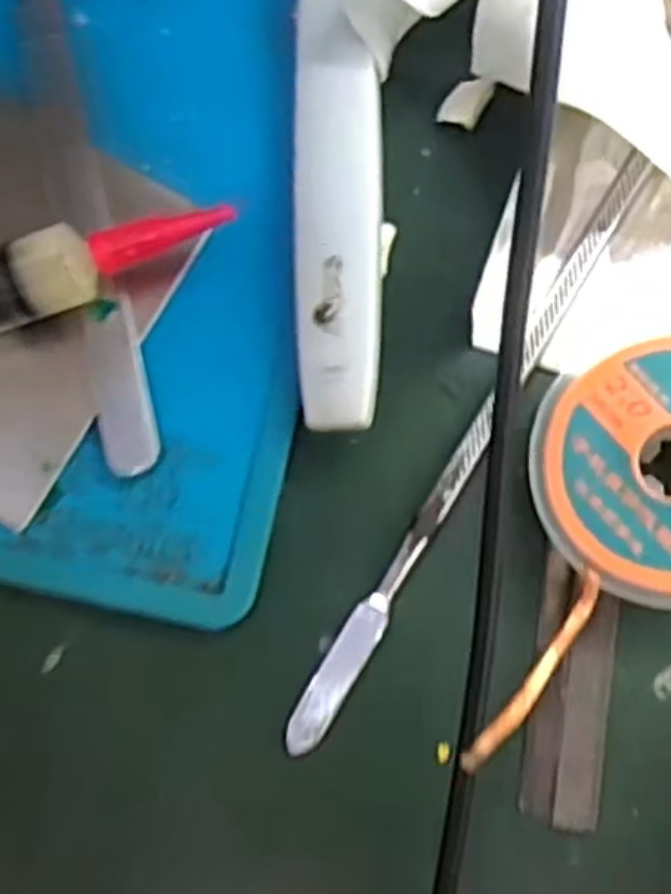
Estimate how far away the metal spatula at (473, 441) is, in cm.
16.2
